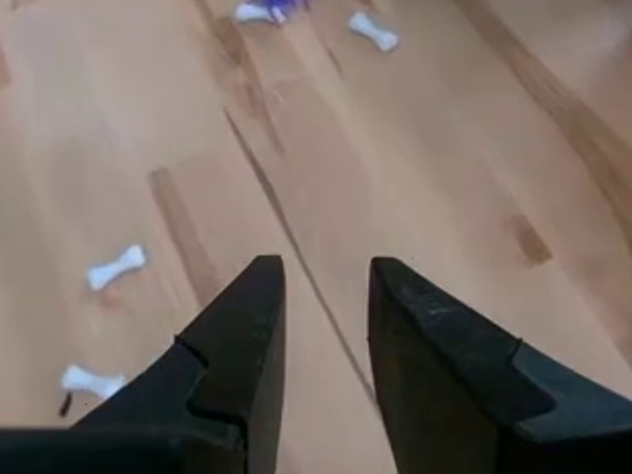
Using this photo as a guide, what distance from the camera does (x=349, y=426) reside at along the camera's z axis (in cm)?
24.2

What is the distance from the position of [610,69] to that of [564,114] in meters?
0.031

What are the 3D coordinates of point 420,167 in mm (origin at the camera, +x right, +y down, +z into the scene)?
(43, -29, 276)

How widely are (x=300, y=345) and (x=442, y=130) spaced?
108mm

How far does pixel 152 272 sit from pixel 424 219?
112 mm

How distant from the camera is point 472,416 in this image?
6.9 cm

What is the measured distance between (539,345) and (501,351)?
183 mm

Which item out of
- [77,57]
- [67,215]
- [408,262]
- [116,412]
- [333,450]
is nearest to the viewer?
[116,412]

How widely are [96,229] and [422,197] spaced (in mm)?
138

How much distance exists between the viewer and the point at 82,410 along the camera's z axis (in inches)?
9.87

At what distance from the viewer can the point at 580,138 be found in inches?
10.79

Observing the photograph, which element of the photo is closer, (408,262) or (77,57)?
(408,262)

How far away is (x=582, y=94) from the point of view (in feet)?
0.925

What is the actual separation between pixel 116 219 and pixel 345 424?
0.416ft

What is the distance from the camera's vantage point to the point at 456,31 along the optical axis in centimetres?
29.9

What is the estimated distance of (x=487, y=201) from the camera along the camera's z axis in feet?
0.880

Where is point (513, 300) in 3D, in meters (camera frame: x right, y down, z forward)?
(0.073, 0.023, 0.253)

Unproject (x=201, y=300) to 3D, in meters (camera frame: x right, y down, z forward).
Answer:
(-0.046, 0.025, 0.263)

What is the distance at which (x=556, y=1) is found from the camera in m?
0.300

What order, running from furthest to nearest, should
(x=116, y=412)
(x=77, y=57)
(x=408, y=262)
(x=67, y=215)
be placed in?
(x=77, y=57) > (x=67, y=215) > (x=408, y=262) > (x=116, y=412)

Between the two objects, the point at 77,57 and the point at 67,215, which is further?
the point at 77,57

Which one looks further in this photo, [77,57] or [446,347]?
[77,57]

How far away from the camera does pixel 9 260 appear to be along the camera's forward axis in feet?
0.908
